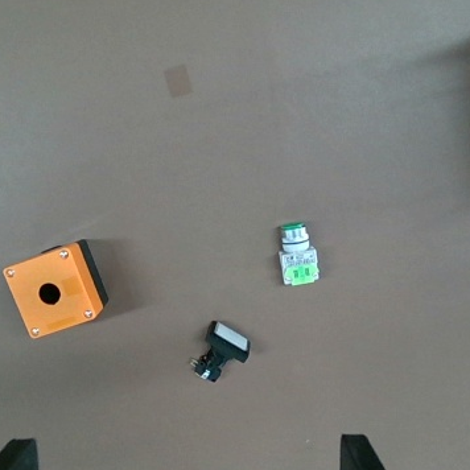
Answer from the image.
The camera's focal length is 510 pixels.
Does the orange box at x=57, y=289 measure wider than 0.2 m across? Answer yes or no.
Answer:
no
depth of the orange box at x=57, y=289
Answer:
Close to 0.51 m.
